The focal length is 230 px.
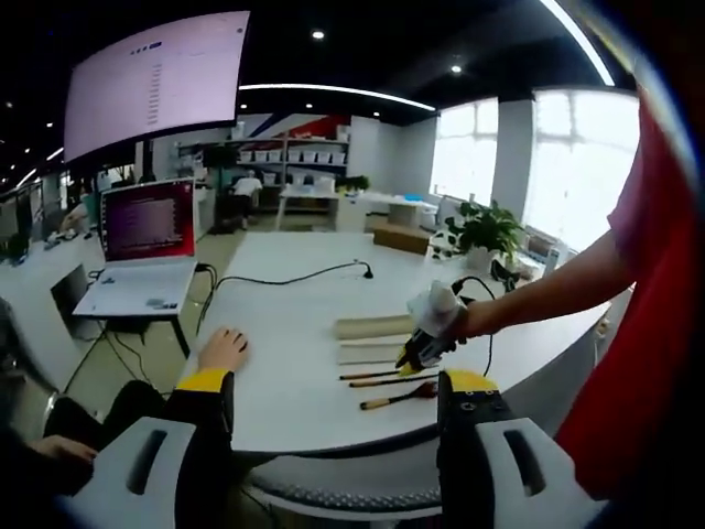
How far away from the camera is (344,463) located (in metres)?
0.258

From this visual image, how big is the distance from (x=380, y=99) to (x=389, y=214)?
3017 mm

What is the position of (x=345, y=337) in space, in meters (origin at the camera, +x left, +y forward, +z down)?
(-0.003, 0.551, 0.173)

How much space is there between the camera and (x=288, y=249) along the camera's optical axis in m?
1.068

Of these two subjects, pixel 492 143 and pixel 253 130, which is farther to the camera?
pixel 253 130

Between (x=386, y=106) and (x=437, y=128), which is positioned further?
(x=386, y=106)

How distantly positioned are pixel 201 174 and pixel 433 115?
5065mm

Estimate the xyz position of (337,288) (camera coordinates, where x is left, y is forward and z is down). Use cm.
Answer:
(2.2, 78.0, 7.1)

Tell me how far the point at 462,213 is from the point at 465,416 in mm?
1227

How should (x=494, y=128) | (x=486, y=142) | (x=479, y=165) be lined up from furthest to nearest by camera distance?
1. (x=479, y=165)
2. (x=486, y=142)
3. (x=494, y=128)

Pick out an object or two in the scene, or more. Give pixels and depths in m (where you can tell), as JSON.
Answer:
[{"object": "laptop", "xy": [142, 248]}, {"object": "white table", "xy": [281, 380], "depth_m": 0.411}, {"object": "pale cutlery case", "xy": [372, 327], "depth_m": 0.575}, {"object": "black cable", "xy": [289, 281]}, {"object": "spoon", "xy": [422, 390], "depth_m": 0.400}]

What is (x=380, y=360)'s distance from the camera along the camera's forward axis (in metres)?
0.487

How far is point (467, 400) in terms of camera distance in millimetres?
75

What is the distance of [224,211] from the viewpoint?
4.122 metres

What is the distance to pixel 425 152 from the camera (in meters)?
4.553

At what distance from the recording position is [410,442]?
314mm

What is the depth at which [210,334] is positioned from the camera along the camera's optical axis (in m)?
0.494

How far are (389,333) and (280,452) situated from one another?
1.286 ft
